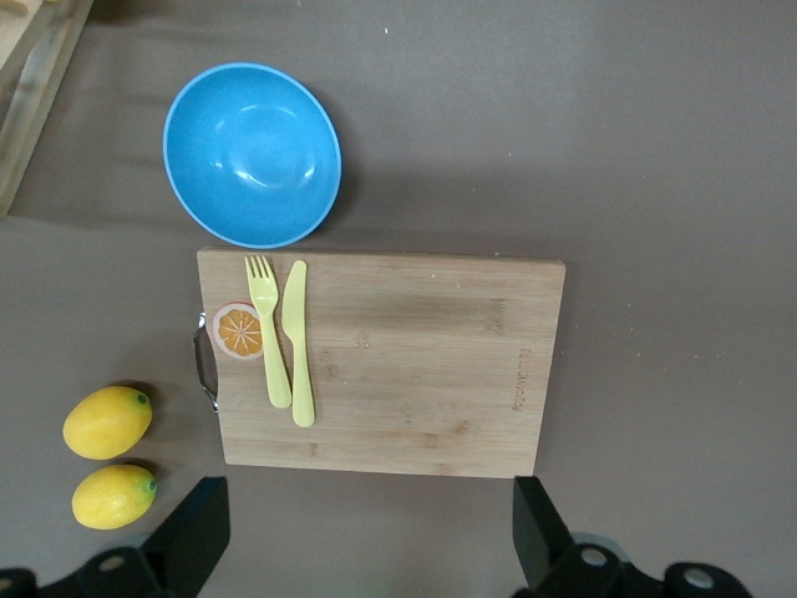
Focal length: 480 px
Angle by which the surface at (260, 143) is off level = 9°
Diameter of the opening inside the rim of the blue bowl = 12.4 centimeters
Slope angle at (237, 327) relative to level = 3°
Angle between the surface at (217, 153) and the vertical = 53°
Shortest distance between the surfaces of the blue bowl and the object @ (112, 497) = 29.1 centimeters
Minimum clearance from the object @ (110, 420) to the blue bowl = 19.9 centimeters
